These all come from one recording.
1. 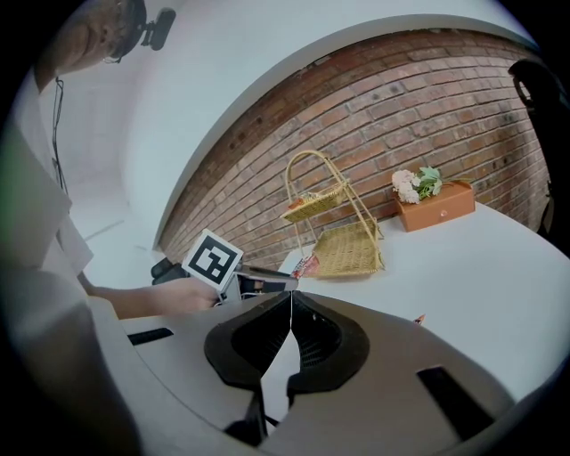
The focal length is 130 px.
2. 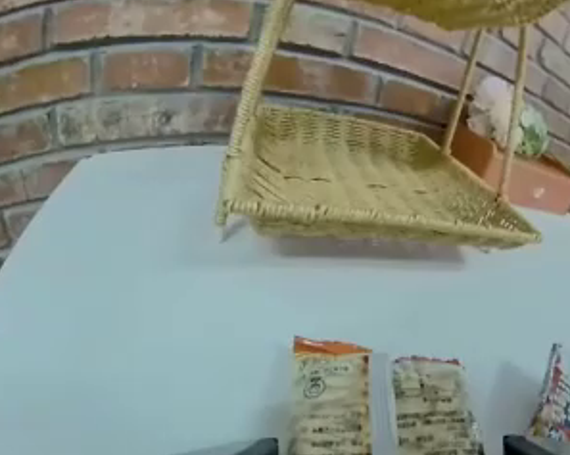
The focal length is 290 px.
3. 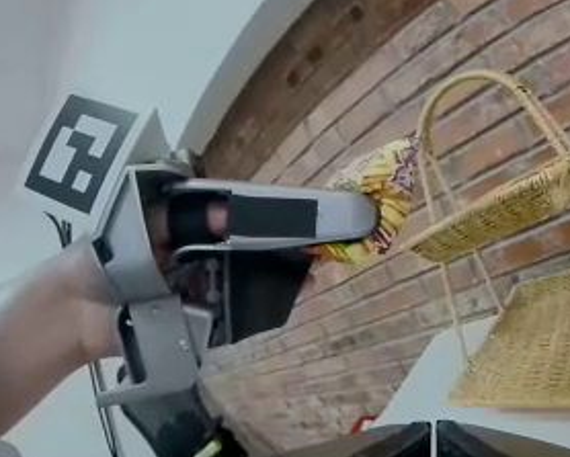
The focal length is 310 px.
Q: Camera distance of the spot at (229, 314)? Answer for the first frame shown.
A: 6.3 cm
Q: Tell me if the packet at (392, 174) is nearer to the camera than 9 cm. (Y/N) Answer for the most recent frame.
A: N
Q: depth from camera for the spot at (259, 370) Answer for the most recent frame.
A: 124.3 cm
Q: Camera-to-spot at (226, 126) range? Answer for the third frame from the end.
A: 49.9 cm
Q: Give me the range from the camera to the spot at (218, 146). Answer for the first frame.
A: 62.5 cm
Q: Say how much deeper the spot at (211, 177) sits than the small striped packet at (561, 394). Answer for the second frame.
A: 24.5 cm
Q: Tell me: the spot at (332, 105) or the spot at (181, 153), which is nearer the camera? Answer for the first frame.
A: The spot at (332, 105)
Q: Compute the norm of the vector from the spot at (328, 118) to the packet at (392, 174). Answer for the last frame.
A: 51.0 cm
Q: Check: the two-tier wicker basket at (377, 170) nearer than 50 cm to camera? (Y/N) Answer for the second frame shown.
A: Y
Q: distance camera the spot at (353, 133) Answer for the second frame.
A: 36.4 cm
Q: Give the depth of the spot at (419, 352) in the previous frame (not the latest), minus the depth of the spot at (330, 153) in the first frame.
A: -33.3 cm
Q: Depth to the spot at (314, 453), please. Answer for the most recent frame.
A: 7.8 cm
